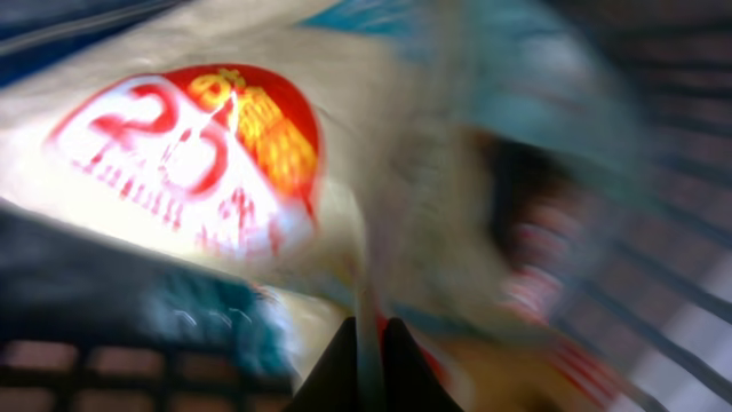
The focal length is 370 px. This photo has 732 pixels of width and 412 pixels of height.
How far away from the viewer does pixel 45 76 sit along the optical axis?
153 millimetres

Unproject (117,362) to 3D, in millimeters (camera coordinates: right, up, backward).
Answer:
(-118, -73, -172)

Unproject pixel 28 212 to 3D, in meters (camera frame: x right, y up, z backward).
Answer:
(-0.148, -0.003, -0.159)

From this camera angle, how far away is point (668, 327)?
21.5cm

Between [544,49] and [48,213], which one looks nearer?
[48,213]

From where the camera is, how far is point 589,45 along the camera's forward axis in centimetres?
23.4

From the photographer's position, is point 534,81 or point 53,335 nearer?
point 53,335

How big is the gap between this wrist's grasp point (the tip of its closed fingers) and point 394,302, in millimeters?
127

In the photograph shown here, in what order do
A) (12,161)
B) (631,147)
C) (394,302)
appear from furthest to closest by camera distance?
(631,147) > (394,302) > (12,161)

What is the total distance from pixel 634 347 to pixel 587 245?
66 millimetres

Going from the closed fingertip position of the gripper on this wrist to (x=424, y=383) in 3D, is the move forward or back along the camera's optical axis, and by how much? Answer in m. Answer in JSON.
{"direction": "back", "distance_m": 0.034}

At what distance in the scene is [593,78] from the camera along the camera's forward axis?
0.237 m

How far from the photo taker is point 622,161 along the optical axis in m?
0.241

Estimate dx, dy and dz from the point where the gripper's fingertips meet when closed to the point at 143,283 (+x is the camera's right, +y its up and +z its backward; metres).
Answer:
(-0.111, -0.004, -0.088)

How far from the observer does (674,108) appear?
0.776ft

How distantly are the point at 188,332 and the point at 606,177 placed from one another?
0.875 ft

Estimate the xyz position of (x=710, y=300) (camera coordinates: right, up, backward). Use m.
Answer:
(0.191, -0.052, -0.205)

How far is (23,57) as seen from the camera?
15.0cm

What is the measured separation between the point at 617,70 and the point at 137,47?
27.5 centimetres

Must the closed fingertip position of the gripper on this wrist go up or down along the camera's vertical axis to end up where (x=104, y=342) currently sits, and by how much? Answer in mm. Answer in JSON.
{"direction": "down", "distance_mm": 32}

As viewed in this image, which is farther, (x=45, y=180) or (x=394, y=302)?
(x=394, y=302)

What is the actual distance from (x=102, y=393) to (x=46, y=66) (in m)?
0.140

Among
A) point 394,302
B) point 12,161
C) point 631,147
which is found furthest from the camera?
point 631,147

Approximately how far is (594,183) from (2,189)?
1.025 feet

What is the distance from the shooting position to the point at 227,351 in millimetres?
195

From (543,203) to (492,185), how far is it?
0.036 metres

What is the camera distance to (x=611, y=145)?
0.241 meters
